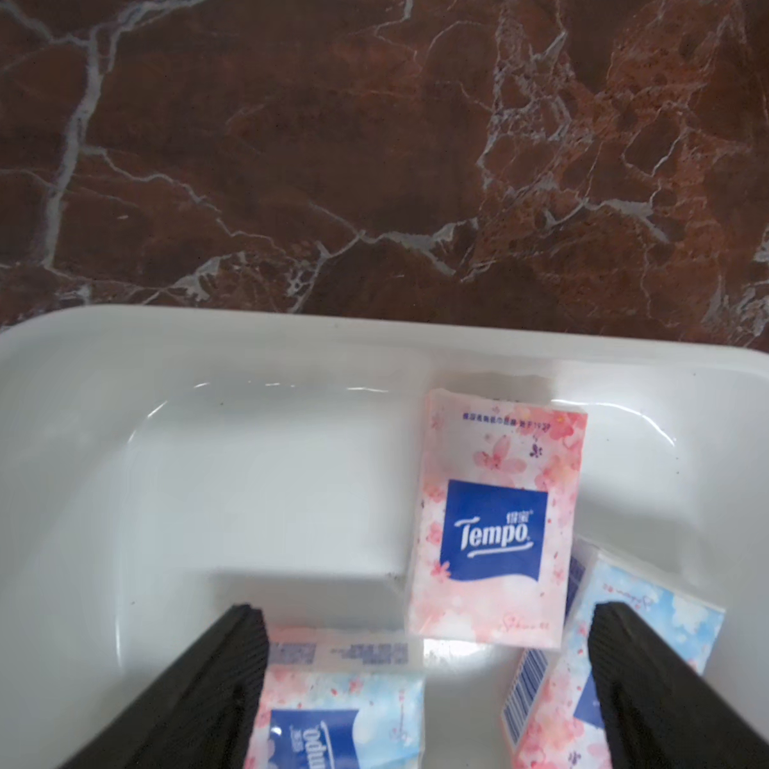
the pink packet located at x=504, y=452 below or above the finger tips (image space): Above.
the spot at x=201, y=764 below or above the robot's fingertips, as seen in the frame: Below.
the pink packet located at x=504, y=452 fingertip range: 58 mm.
